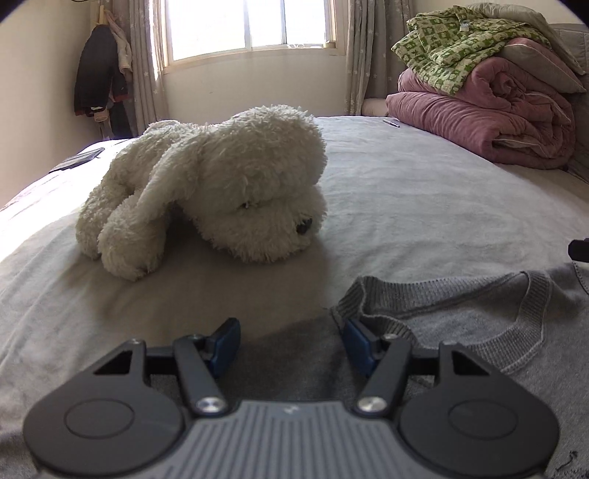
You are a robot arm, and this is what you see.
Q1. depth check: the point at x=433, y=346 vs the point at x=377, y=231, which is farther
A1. The point at x=377, y=231.

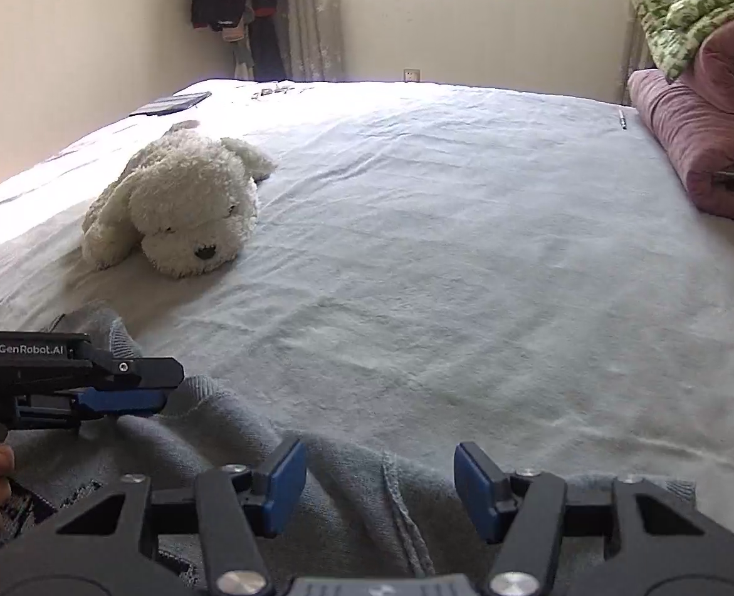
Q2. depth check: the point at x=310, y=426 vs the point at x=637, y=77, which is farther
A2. The point at x=637, y=77.

